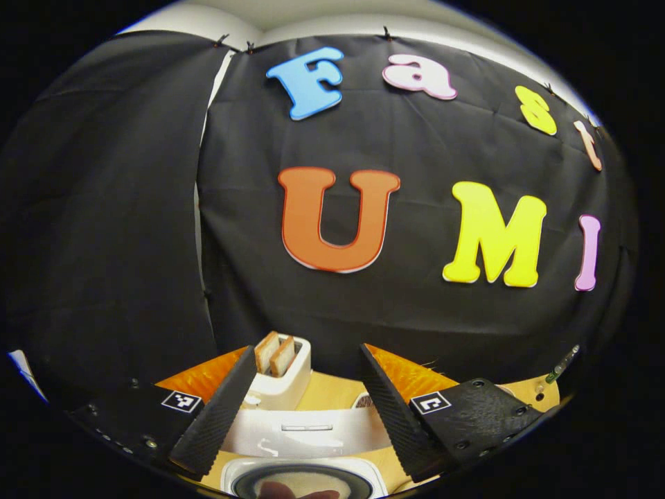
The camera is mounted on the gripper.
closer to camera (the point at (x=458, y=337) vs the white toaster near (x=282, y=370)) ... The white toaster near (x=282, y=370)
the point at (x=387, y=161) distance to camera ... 49.4 centimeters
range to the point at (x=298, y=216) ... 53.7 centimeters
the point at (x=491, y=249) distance to camera ... 46.9 centimeters
true distance the point at (x=325, y=332) to the white toaster near (x=282, y=370) ... 21.5 centimeters
the point at (x=321, y=122) depth (from camera) ... 49.6 centimeters
the point at (x=321, y=102) range from camera ... 48.5 centimeters
depth of the point at (x=325, y=332) ... 55.9 centimeters
